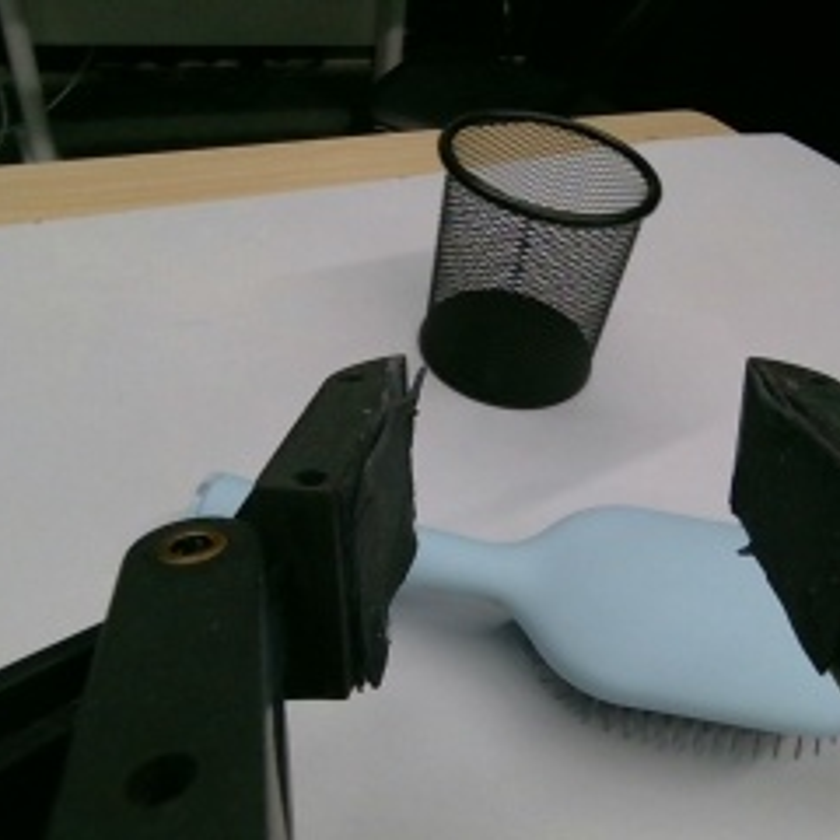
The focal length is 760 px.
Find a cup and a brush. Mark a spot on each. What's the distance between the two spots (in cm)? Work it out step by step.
Cup: at (537, 253), depth ≈ 28.4 cm
Brush: at (645, 603), depth ≈ 23.0 cm
Offset across the image ≈ 12.2 cm
Depth offset = 28.4 − 23.0 = 5.4 cm
Straight-line distance = √(offset across the image² + depth offset²) = √(12.2² + 5.4²) = 13.3 cm
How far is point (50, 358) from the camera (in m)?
0.301
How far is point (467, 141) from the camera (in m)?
0.315
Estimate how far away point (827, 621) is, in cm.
8.5
